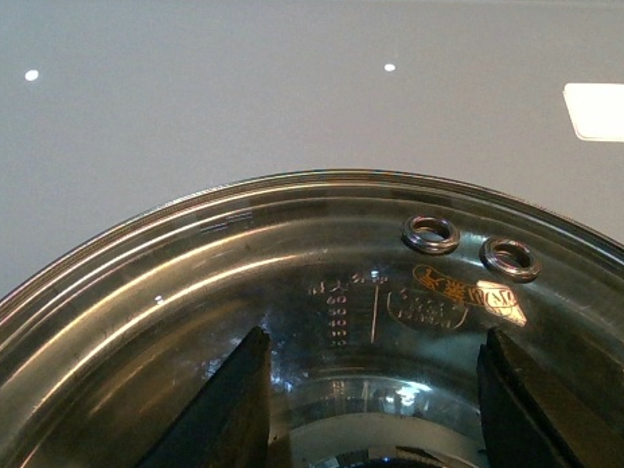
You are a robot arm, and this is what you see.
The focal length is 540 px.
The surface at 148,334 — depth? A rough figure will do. about 155 millimetres
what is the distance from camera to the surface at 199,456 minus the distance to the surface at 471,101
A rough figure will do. about -357 millimetres
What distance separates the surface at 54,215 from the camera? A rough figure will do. about 371 millimetres
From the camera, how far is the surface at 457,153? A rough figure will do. about 390 millimetres
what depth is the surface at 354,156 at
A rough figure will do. about 392 millimetres
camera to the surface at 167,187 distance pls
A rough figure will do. about 382 millimetres
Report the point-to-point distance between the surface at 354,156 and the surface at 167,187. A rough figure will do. about 135 millimetres
